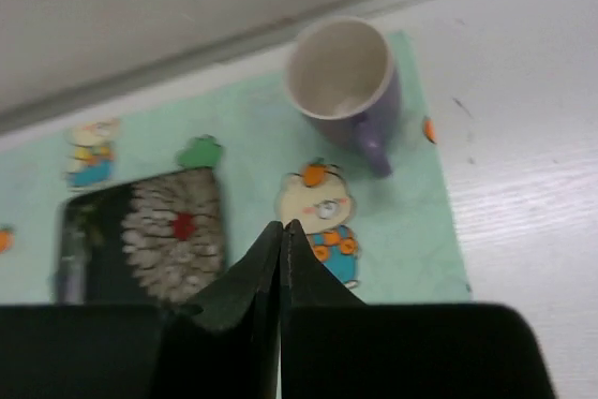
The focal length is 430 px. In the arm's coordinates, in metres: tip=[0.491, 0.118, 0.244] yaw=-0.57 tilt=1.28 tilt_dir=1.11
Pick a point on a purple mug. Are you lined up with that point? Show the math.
Purple mug: pixel (342, 75)
Where the gripper would land, going straight down: (385, 294)
Error right in the picture ≈ -0.014 m
Error up in the picture ≈ 0.173 m
Picture right, in the arm's axes = (cos(yaw), sin(yaw)) = (cos(-0.57), sin(-0.57)) = (0.842, -0.540)
Picture up, in the arm's axes = (-sin(yaw), cos(yaw)) = (0.540, 0.842)
Move = error right * picture right + error up * picture up = -0.014 * (0.842, -0.540) + 0.173 * (0.540, 0.842) = (0.082, 0.153) m
Goal = tip + move = (0.491, 0.118) + (0.082, 0.153) = (0.573, 0.271) m
Distance to move = sqrt(0.082^2 + 0.153^2) = 0.174 m
Lined up (within 0.02 m)? 0.174 >= 0.02, so no
